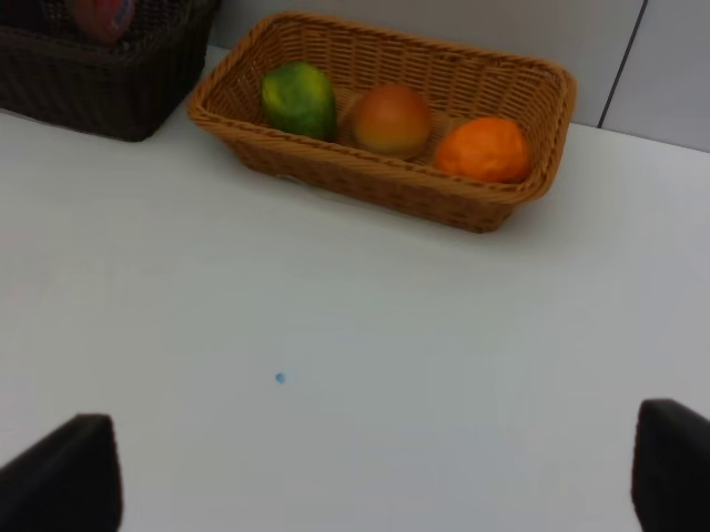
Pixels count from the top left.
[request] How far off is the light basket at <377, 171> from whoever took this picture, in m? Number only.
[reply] 0.491
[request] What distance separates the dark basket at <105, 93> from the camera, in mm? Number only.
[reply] 535
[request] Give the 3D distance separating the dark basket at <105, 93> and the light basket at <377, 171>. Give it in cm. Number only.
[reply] 22.6
